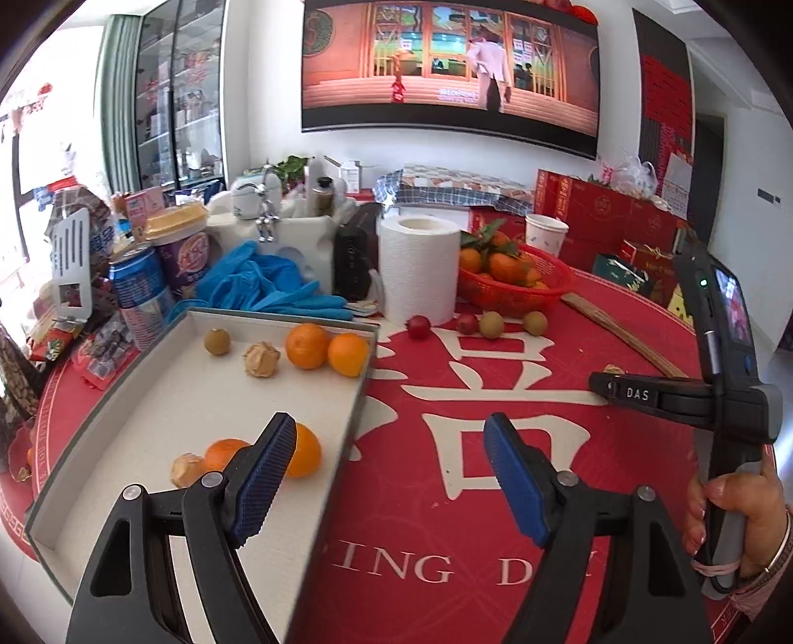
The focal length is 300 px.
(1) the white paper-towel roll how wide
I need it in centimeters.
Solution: 7cm
